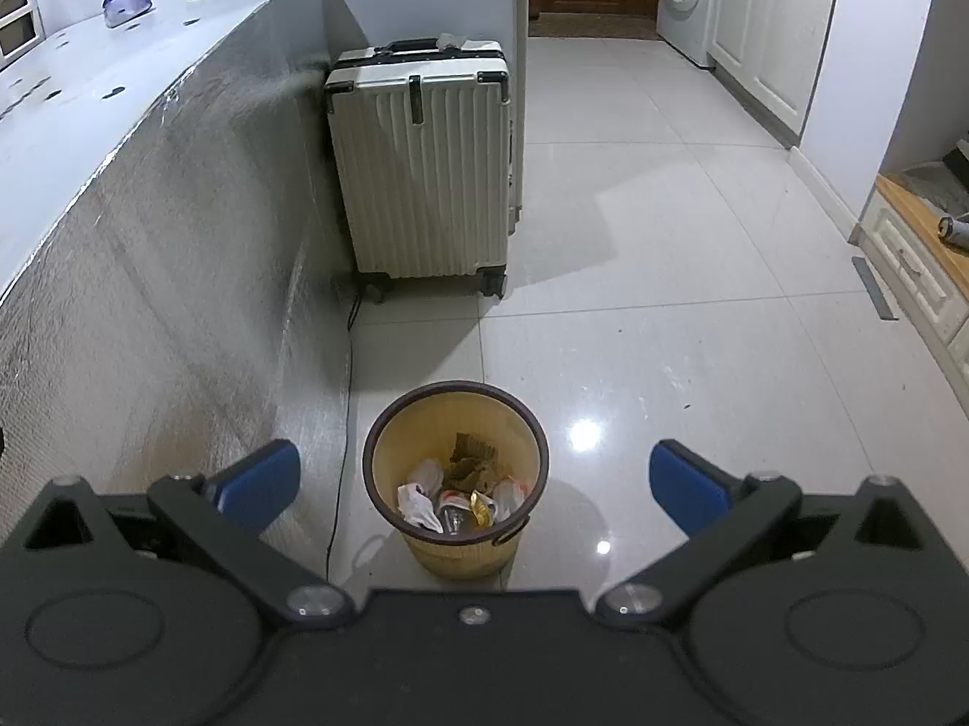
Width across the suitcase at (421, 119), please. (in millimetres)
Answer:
345 mm
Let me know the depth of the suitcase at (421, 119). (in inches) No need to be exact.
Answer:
38 in
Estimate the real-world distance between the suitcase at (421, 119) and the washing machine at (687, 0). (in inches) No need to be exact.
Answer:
82 in
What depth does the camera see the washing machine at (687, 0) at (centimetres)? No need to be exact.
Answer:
224 cm
